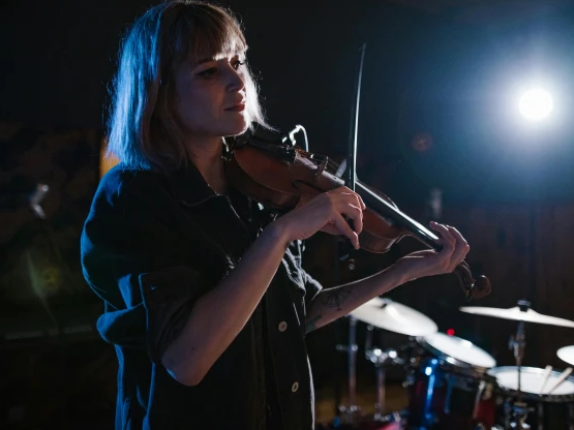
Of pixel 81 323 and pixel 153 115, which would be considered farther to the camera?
pixel 81 323

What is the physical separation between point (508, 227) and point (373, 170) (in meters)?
1.37

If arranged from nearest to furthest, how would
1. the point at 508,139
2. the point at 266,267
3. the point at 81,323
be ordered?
the point at 266,267 → the point at 81,323 → the point at 508,139

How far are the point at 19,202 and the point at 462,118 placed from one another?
14.1 ft

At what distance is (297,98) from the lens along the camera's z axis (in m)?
4.85

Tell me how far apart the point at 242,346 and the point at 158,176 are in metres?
0.39

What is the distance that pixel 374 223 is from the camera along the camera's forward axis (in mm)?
1505

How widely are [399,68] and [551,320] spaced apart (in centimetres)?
322

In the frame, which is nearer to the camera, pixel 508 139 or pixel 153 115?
pixel 153 115

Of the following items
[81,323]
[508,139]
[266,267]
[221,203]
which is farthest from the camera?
[508,139]

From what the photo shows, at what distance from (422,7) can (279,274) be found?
5026mm

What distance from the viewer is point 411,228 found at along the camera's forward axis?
1.49m

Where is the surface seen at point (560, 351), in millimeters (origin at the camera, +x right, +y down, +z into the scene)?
(1512, 757, 2995)

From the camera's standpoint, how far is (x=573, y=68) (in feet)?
16.8

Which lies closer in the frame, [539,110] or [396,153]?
[539,110]

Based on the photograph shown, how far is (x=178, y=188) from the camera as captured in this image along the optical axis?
1113 mm

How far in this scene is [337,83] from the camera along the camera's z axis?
5.09 meters

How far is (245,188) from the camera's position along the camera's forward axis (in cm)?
131

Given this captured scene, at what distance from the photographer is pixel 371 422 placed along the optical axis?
3356 millimetres

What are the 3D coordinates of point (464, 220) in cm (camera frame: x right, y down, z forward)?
(177, 5, 533)

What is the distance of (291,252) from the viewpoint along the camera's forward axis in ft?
4.45

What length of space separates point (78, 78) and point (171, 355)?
3.48m

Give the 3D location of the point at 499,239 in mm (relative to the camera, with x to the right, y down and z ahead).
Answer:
(2004, 228, 5075)
